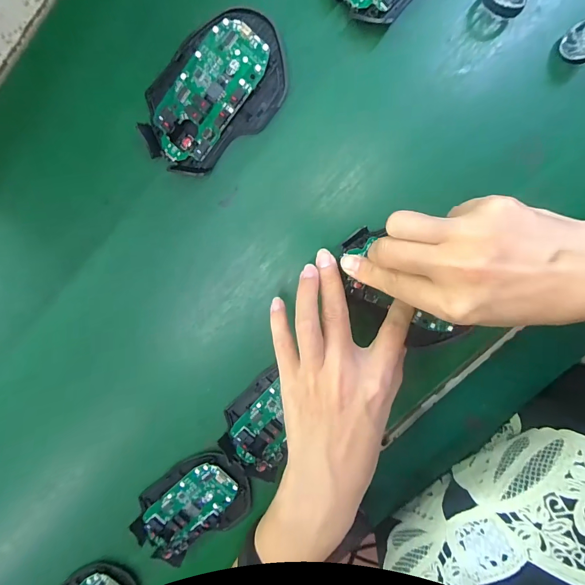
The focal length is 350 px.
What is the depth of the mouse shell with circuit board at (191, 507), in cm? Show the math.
Endpoints: (138, 544), (241, 467)
Physical size ≈ 11.9 cm
Size in pixels = √((241 − 138)² + (544 − 467)²) = 129 px
Depth = focal length × physical size ÷ size in pixels = 350 × 11.9 ÷ 129 = 32.3 cm
